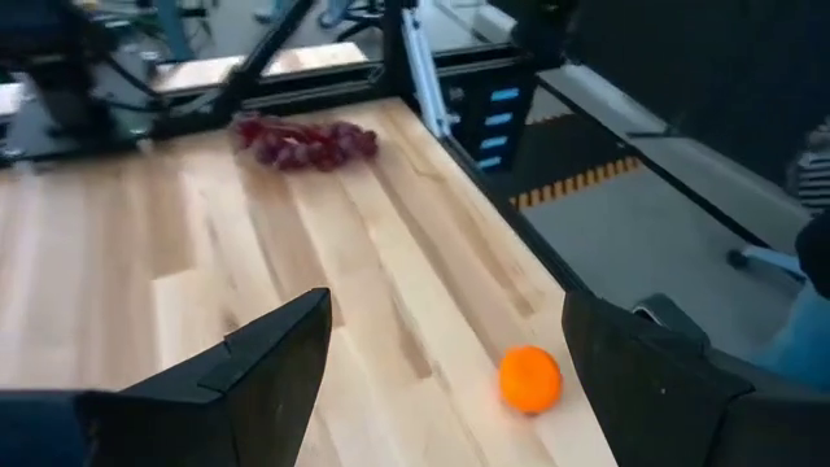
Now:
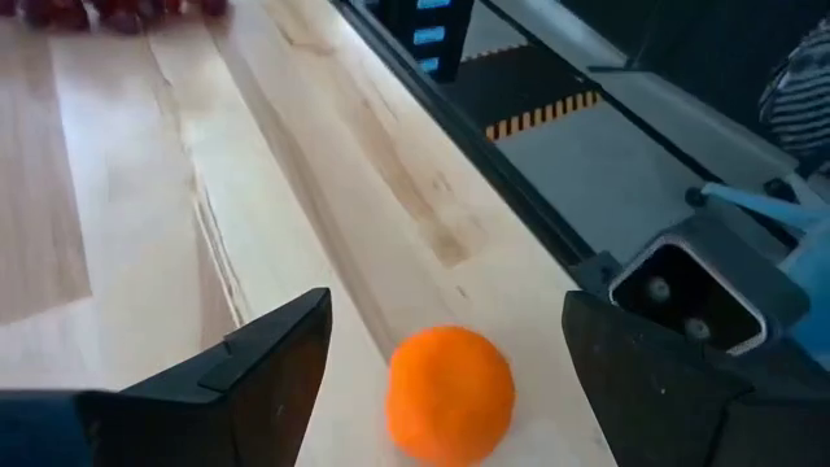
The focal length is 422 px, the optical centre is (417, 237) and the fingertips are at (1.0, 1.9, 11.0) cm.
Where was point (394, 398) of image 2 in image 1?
[503, 382]
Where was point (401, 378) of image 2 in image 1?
[504, 373]
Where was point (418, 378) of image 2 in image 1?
[515, 371]
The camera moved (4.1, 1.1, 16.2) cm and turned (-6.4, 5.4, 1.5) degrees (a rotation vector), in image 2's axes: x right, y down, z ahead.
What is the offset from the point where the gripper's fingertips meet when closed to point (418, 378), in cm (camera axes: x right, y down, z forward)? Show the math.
Same point in image 1: (515, 371)
Lens distortion: small
Corrected for the turn = (515, 371) rotated by (6.4, -5.4, -1.5) degrees = (474, 317)
Disparity in y = 317 - 378 = -61 px
Pixels from centre = 317 - 237 = 80 px
Depth = (focal length * move down - pixels from centre * move ahead) / disparity = (422 * 1.1 - 80 * 16.2) / (-61) = (464.2 - 1296) / (-61) = -831.8 / (-61) = 13.6 cm
Right of the camera = (x - centre x) * depth / focal length = (418 - 417) * 13.6 / 422 = 0.0 cm
Down from the camera = (y - centre y) * depth / focal length = (378 - 237) * 13.6 / 422 = 4.5 cm
Offset = (right, down, depth) - fingertips = (0.0, 4.5, 13.6) - (1.0, 1.9, 11.0) = (-1.0, 2.6, 2.6) cm
If I closed now, would that point be between the fingertips? no
